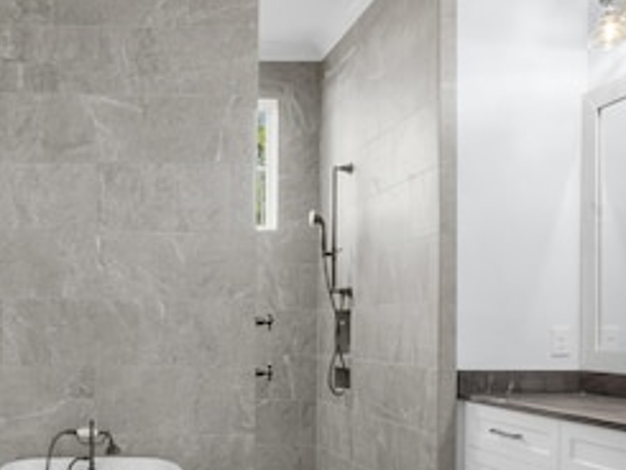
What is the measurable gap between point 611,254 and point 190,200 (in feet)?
5.83

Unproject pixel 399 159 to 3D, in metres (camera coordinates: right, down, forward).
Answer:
(0.38, -0.35, 3.91)

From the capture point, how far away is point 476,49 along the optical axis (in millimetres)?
3611

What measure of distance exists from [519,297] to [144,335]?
5.43 feet

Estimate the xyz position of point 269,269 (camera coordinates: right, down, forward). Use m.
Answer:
(-0.31, 0.24, 4.91)

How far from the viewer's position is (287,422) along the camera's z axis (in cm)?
478

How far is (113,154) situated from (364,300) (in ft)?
5.66

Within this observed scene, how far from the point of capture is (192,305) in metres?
3.18

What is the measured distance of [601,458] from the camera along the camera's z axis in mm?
2591

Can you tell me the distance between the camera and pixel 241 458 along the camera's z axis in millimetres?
3144

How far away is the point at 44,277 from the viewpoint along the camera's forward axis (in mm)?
3021

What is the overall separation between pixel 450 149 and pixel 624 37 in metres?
0.77

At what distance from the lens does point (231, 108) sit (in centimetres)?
333

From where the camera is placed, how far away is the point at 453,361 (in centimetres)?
339

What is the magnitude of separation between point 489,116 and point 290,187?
1746 millimetres

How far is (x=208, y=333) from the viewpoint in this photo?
3.18 meters

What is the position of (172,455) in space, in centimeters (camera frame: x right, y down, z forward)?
(-61, 96, 306)

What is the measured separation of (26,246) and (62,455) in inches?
36.4
